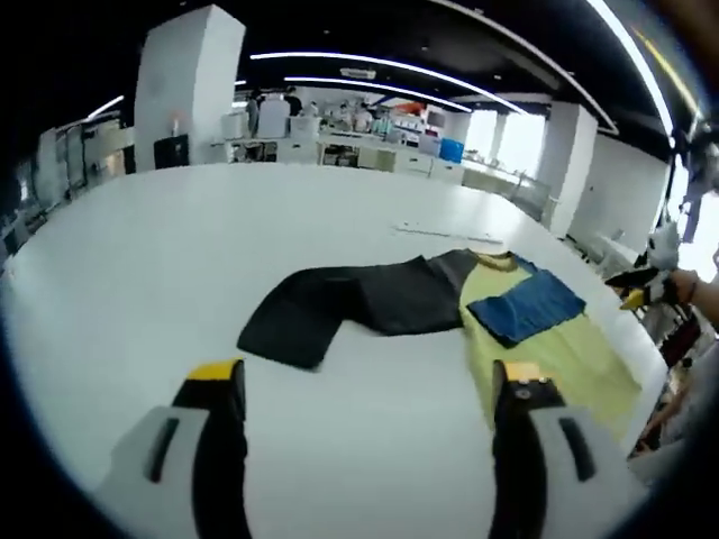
1. What's the depth of pixel 447,253 in this frame?
0.43 m
2. Quick one: pixel 433,168 nearer the lens than pixel 529,108? Return a boolean.
True
3. Distance from camera: which is greater, pixel 301,151 or pixel 325,383?
Pixel 301,151
